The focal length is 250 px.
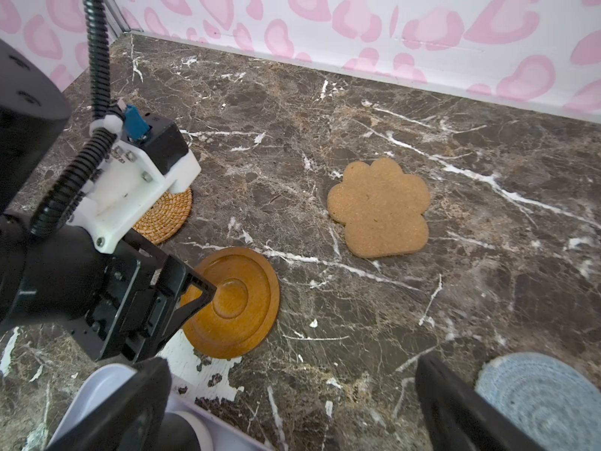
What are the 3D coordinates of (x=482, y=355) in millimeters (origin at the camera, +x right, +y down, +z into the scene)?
(165, 111, 237)

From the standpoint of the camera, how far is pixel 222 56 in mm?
463

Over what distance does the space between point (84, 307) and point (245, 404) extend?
16.3cm

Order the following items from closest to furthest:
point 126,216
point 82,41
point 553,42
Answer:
point 126,216 → point 553,42 → point 82,41

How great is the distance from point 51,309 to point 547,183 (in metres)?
0.460

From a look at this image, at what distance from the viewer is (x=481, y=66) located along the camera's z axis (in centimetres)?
36.4

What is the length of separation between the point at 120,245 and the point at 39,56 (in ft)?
1.959

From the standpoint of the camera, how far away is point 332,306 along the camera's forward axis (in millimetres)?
266

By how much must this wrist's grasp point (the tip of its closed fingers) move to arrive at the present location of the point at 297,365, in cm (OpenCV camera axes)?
(0.1, 7.7, 15.3)

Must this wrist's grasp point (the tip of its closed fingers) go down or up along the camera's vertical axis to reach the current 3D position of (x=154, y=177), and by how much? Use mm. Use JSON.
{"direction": "up", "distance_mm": 80}

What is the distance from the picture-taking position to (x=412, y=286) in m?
0.266

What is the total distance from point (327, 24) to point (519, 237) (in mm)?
380

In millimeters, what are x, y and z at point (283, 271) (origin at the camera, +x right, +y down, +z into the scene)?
(-20, 49, 285)

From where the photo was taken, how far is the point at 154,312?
0.168 m

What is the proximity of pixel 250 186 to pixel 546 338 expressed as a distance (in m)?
0.339

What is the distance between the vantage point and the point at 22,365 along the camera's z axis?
0.269m

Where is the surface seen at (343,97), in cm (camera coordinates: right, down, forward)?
(6.6, -18.2, 38.9)

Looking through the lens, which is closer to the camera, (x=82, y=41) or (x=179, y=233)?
(x=179, y=233)

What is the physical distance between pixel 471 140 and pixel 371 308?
0.807ft

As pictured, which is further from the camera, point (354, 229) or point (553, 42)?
point (553, 42)

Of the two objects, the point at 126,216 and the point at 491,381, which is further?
the point at 491,381

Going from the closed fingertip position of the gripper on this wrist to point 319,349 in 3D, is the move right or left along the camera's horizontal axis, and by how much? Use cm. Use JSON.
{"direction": "right", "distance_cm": 2.3}

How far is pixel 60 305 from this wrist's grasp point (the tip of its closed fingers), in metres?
0.137

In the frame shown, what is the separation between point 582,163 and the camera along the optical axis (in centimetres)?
30.7

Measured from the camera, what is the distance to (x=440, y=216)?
0.296m

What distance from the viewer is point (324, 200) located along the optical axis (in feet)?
1.046

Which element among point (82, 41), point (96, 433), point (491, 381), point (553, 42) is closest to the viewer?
point (96, 433)
